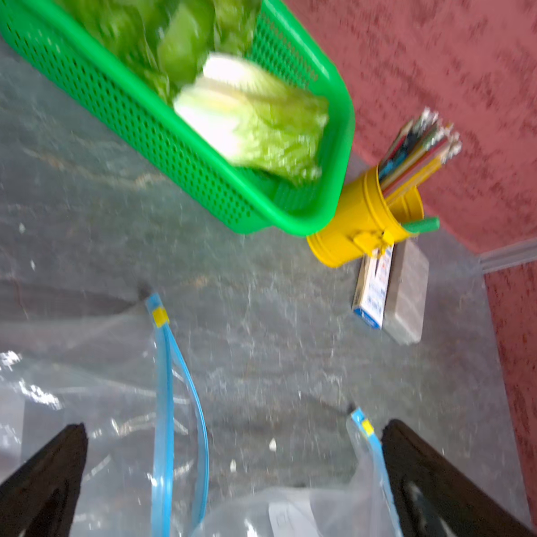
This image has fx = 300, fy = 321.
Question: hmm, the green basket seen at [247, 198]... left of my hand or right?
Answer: That's right.

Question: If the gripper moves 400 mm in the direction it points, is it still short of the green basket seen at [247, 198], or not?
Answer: no

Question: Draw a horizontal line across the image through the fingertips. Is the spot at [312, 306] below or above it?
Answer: The spot at [312, 306] appears above the fingertips in the image.

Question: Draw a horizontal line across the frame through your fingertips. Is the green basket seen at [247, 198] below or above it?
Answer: In the frame, the green basket seen at [247, 198] is above the fingertips.

